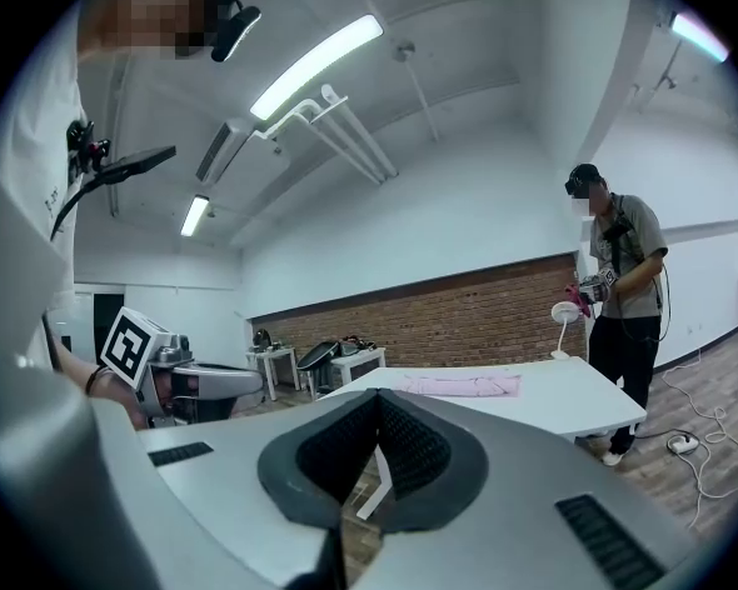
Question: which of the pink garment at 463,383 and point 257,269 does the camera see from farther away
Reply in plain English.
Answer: For the pink garment at 463,383 versus point 257,269, the deeper object is point 257,269.

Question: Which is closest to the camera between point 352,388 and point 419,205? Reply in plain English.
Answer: In this photo, of point 352,388 and point 419,205, the one closer to the camera is point 352,388.

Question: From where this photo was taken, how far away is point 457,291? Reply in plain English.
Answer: Point 457,291 appears at a camera distance of 1.82 m.

